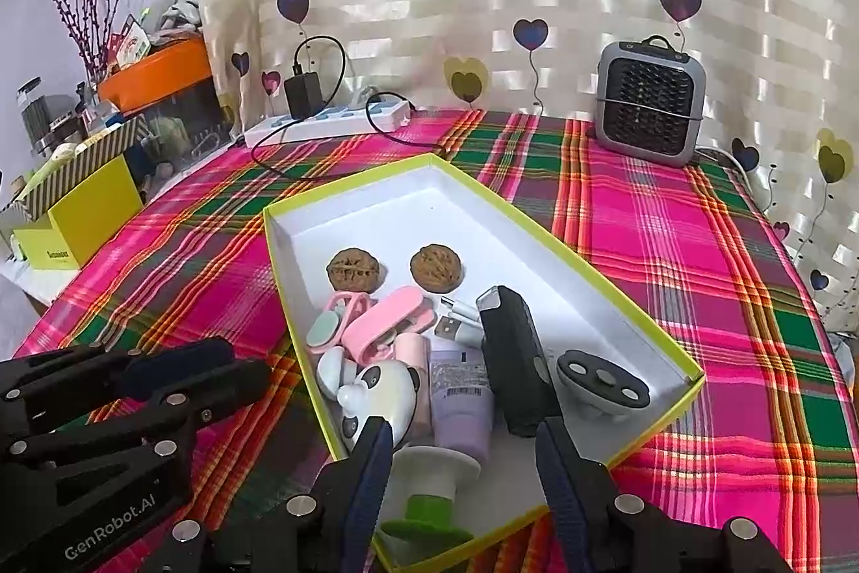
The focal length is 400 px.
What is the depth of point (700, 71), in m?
0.29
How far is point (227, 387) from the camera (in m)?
0.13
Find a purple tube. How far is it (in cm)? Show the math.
Location: (461, 395)
Opposite edges: (431, 409), (493, 406)
Span in the image = √((493 − 431)² + (409 − 406)²) = 62 px
Physical span ≈ 2.6 cm
Depth = focal length × physical span / span in the image = 400 × 2.6 / 62 = 16.8 cm
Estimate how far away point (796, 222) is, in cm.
41.8
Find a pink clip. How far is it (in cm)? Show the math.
Location: (367, 339)
Opposite edges: (350, 355), (426, 298)
Span in the image = √((426 − 350)² + (355 − 298)²) = 95 px
Physical span ≈ 4.7 cm
Depth = focal length × physical span / span in the image = 400 × 4.7 / 95 = 19.8 cm
